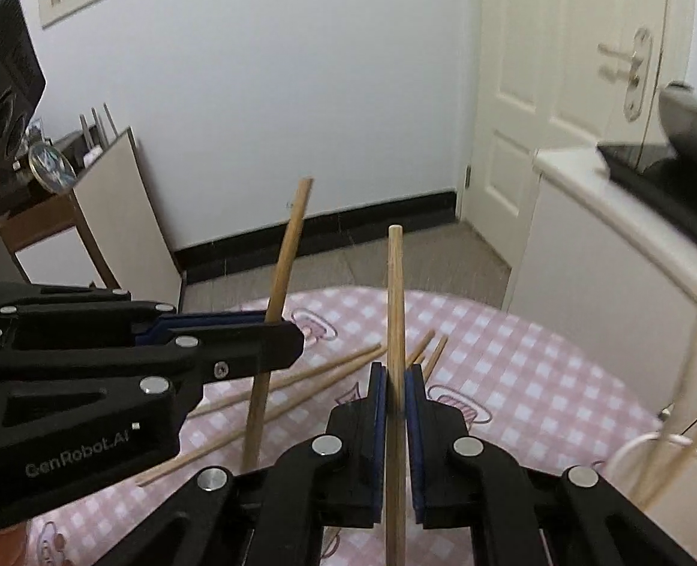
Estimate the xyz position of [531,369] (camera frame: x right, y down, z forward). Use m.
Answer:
(0.150, 0.073, 0.276)

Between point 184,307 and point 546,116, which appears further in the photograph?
point 184,307

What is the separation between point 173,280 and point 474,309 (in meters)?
1.404

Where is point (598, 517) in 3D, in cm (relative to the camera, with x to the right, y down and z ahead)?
(4.4, 4.3, 4.6)

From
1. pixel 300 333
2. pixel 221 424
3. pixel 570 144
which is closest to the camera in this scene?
pixel 300 333

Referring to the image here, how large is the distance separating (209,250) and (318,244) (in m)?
0.503

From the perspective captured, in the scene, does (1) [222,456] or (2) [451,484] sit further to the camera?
(1) [222,456]

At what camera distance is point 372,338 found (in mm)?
323

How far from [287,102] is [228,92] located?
0.774ft

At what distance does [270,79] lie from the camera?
1217 millimetres

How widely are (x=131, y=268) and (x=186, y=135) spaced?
571 mm

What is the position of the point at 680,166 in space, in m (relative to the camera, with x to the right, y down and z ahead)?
(0.466, -0.171, 0.349)

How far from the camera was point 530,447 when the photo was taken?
22.5 centimetres

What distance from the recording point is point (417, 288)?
138.3 cm

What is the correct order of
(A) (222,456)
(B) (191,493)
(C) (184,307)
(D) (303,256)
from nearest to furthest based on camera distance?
(B) (191,493)
(A) (222,456)
(C) (184,307)
(D) (303,256)

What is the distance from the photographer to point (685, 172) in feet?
1.095

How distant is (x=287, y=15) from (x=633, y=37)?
1.110 meters

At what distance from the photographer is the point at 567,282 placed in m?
0.450

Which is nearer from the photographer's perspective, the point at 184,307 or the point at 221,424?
the point at 221,424

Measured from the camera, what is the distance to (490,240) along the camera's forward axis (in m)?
1.508

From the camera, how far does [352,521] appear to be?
0.065 metres

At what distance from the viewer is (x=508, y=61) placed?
1.048 metres

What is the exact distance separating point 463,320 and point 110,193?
1.082m
